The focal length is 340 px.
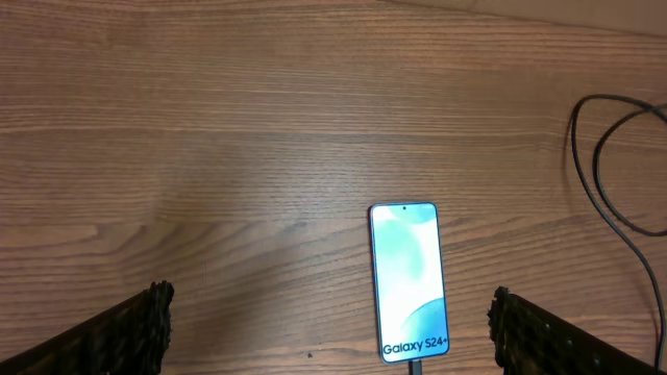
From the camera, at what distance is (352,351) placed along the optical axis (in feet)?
1.10

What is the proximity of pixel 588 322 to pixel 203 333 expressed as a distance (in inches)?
16.96

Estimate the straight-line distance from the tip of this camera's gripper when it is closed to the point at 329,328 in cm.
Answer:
25.9

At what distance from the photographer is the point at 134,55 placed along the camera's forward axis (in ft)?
1.07

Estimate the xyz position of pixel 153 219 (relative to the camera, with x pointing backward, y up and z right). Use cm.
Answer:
(-31.1, -2.9, -16.7)

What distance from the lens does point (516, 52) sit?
0.43 m

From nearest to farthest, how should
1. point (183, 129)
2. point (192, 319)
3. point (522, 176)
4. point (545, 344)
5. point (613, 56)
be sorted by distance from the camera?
point (545, 344), point (192, 319), point (183, 129), point (522, 176), point (613, 56)

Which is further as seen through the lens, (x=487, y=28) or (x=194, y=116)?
(x=487, y=28)

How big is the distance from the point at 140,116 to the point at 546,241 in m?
0.46

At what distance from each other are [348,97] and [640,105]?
16.40 inches

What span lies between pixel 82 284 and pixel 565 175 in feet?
1.75

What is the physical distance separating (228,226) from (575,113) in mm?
450

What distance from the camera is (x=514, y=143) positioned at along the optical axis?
408 millimetres

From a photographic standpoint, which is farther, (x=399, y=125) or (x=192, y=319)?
(x=399, y=125)

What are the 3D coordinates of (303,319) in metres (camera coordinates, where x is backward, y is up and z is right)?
(-0.328, -0.127, -0.030)

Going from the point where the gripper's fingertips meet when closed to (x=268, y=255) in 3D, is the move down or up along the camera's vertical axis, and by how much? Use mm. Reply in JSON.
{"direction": "down", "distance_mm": 32}

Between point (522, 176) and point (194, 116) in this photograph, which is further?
point (522, 176)

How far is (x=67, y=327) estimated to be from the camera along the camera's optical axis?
0.935 feet

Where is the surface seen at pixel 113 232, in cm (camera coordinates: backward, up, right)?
(-30.2, -4.0, -19.9)

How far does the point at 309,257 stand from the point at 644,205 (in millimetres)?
447

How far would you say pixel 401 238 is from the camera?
351 millimetres

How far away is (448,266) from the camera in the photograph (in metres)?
0.37

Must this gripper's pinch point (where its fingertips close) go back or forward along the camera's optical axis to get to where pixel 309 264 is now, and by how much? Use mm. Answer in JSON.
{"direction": "forward", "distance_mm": 241}

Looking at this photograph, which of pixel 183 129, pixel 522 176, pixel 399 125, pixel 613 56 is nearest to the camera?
pixel 183 129

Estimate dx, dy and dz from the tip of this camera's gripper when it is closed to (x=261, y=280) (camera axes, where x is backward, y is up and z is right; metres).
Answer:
(-0.229, -0.055, -0.069)

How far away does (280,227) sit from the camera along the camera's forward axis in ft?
1.10

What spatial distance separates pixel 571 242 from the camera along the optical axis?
0.41 meters
